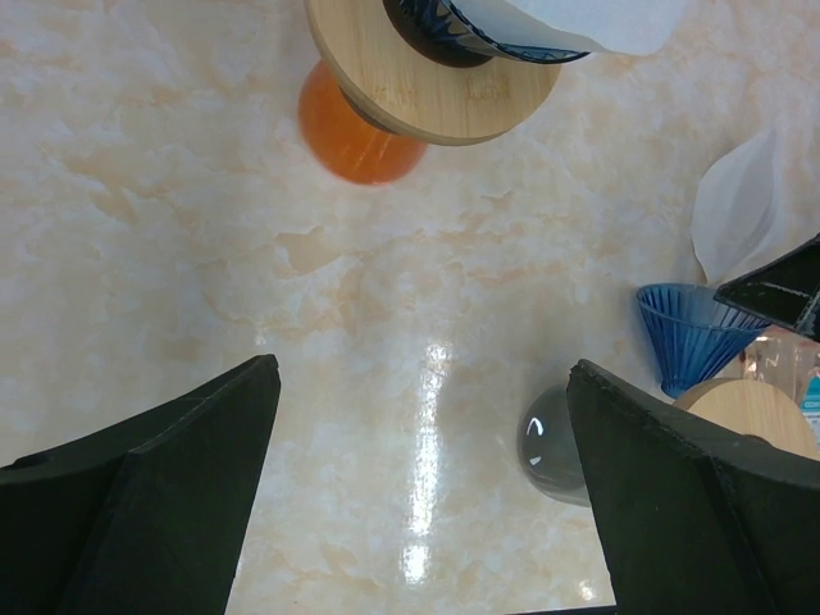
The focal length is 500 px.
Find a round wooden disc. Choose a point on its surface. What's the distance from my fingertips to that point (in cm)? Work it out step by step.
Where the fingertips would meet: pixel (419, 372), depth ≈ 14.9 cm
Round wooden disc: pixel (423, 99), depth ≈ 20.5 cm
Ahead = object depth - fingertip depth = 20.5 - 14.9 = 5.6 cm
Right of the fingertips ≈ 0.2 cm
Down from the fingertips ≈ -10.5 cm
Distance = sqrt(ahead^2 + right^2 + down^2) = sqrt(5.6^2 + 0.2^2 + (-10.5)^2) = 11.9 cm
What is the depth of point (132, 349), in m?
0.29
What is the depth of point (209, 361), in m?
0.30
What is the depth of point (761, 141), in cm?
47.9
